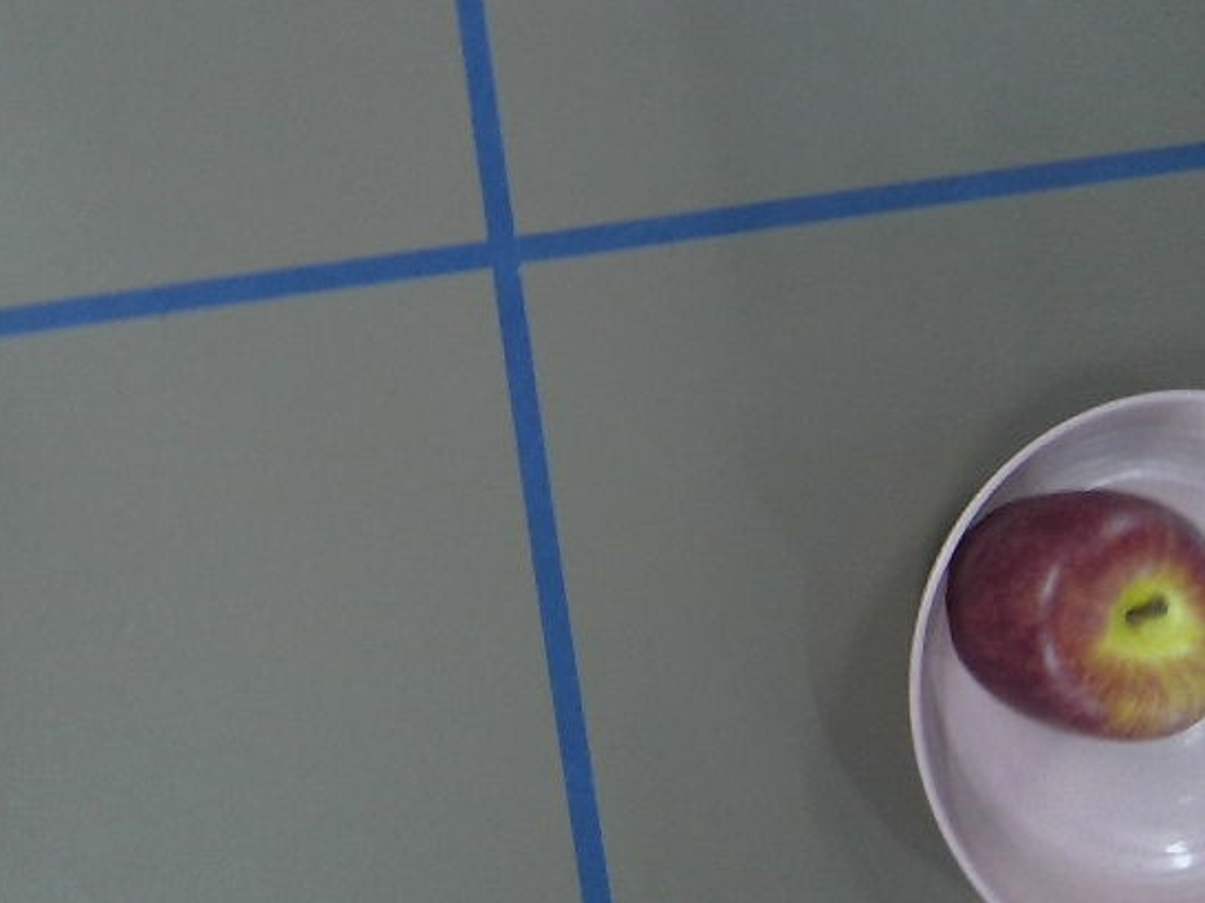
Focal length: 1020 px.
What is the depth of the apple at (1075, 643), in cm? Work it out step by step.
Real size ~ 7.1 cm
Opposite edges: (1075, 492), (1075, 727)
Size in the image = 727 - 492 = 235 px
Distance = focal length * real size / size in the image = 1020 * 7.1 / 235 = 30.8 cm
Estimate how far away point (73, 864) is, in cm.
34.7
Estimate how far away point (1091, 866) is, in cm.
35.3
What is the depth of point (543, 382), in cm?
36.4
